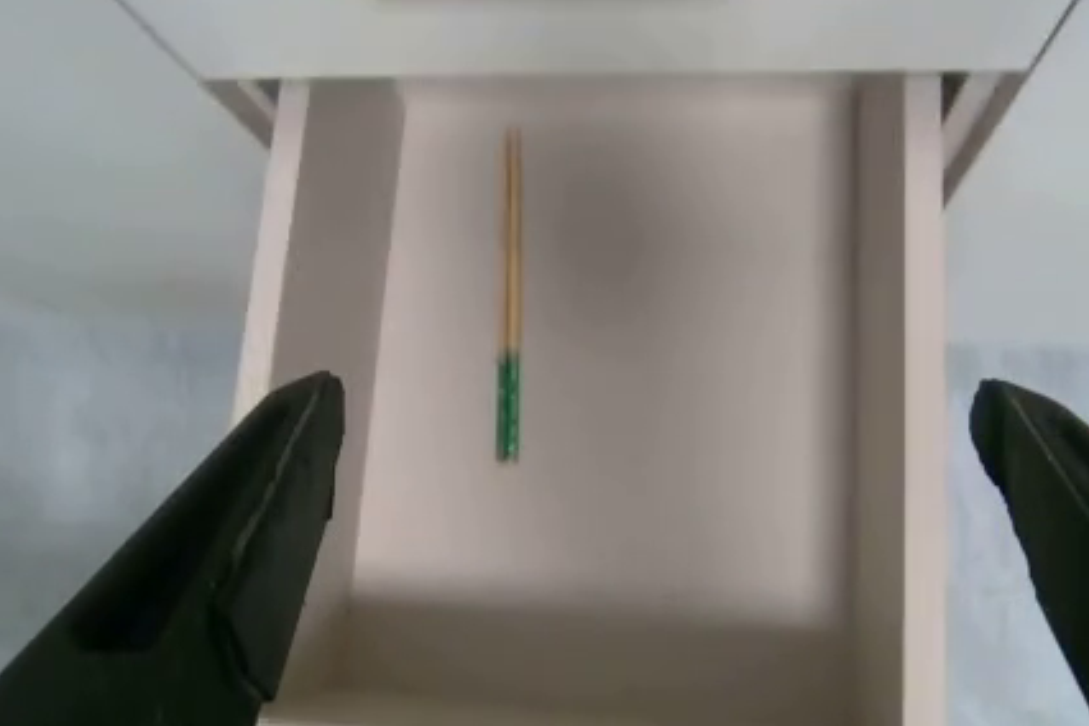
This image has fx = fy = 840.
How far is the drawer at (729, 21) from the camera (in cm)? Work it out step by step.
Real span ≈ 38.2 cm
Edges: (141, 21), (1057, 21)
Apparent span = 1057 - 141 = 916 px
Depth = focal length * real span / apparent span = 840 * 38.2 / 916 = 35.0 cm
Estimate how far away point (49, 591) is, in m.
0.943
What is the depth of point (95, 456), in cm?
94.8
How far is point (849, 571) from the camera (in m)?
0.498
